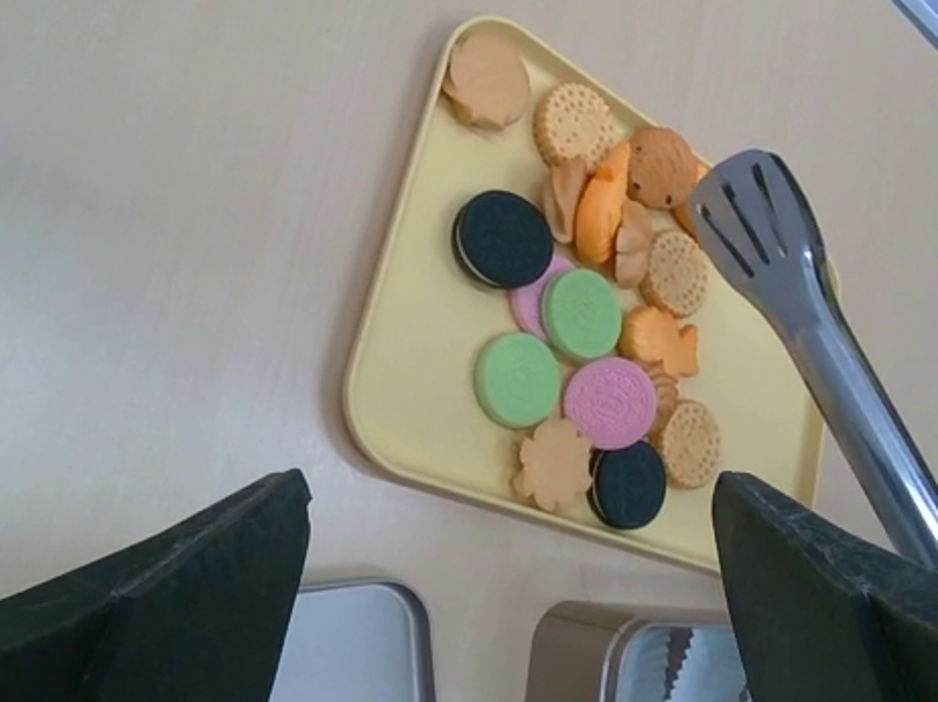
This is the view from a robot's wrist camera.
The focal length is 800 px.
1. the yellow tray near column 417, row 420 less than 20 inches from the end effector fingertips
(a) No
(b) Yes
b
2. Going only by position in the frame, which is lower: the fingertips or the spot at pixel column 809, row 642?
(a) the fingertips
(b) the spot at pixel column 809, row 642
b
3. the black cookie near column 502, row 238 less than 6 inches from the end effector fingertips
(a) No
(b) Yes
a
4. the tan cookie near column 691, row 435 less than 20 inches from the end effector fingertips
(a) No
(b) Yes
b
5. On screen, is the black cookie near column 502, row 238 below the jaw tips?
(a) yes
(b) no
b
